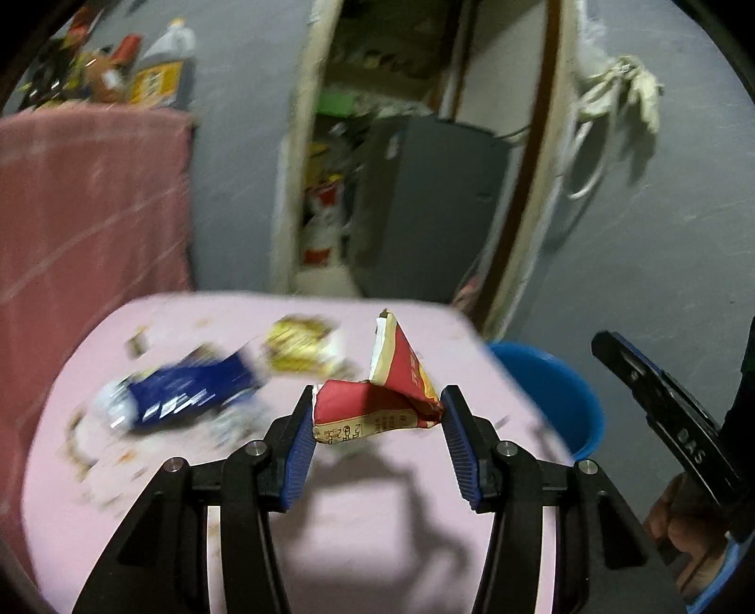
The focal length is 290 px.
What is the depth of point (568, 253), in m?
0.779
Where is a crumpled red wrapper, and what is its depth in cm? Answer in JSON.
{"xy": [378, 402], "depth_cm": 10.7}
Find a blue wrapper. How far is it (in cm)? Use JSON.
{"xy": [189, 392], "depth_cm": 16.3}
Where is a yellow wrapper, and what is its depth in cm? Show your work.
Pixel: (300, 347)
Edges: (264, 341), (342, 351)
Apparent span = √((342 − 264)² + (351 − 341)²) = 79 px
Real span ≈ 7.0 cm
Depth = focal length × real span ÷ apparent span = 290 × 7.0 ÷ 79 = 25.7 cm
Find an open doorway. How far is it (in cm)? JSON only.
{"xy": [401, 166], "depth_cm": 93.3}
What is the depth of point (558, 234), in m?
0.792
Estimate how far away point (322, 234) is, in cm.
154.2
